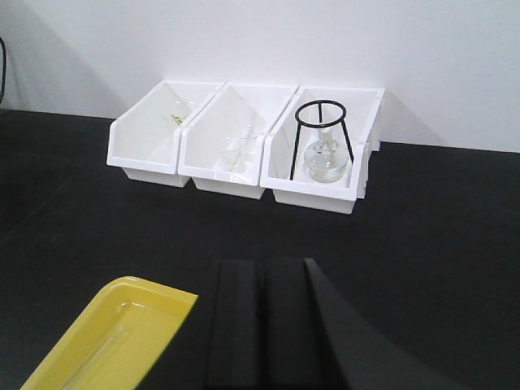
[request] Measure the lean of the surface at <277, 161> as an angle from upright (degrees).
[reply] 8°.
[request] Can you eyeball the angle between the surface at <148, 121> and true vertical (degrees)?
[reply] 7°.
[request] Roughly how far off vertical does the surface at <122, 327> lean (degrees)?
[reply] 90°.
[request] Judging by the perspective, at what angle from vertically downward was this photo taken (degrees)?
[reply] 50°.
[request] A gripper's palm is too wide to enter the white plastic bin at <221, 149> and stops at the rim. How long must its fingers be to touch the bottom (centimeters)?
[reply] 10.5 cm.
